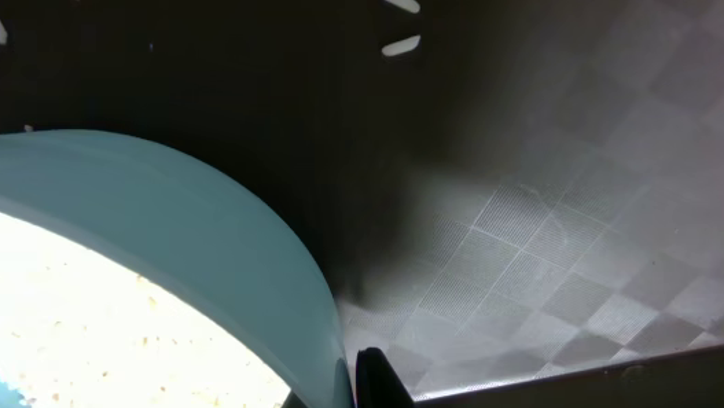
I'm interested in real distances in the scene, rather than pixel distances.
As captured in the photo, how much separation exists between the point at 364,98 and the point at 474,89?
0.020 metres

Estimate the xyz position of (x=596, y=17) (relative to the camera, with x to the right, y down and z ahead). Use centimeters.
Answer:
(3.9, -3.1, 7.5)

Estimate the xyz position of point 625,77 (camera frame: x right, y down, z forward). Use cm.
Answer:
(4.6, -2.2, 7.9)

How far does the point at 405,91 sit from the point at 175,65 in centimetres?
4.3

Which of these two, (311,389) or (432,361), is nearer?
(311,389)

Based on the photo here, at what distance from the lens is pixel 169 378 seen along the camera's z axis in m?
0.120

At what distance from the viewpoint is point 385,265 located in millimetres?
101

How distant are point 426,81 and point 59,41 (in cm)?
6.9

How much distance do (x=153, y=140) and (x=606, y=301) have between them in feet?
0.343

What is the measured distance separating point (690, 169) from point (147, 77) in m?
0.105

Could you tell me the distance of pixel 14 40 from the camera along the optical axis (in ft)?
0.270

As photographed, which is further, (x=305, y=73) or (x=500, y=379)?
(x=500, y=379)

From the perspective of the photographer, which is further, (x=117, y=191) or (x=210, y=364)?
(x=210, y=364)

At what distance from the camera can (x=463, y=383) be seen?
11.7cm

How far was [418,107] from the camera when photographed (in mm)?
84

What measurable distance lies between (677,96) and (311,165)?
0.222 ft

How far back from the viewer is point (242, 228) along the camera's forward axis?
0.083m

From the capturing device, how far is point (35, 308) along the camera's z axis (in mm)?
113

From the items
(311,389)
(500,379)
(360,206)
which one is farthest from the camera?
(500,379)

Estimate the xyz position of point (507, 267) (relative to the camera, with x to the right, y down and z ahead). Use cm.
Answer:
(3.2, 1.4, 9.9)

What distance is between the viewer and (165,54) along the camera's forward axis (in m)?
0.082

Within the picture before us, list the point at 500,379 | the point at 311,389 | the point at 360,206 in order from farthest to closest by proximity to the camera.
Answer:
the point at 500,379, the point at 360,206, the point at 311,389

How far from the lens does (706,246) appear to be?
0.306 ft
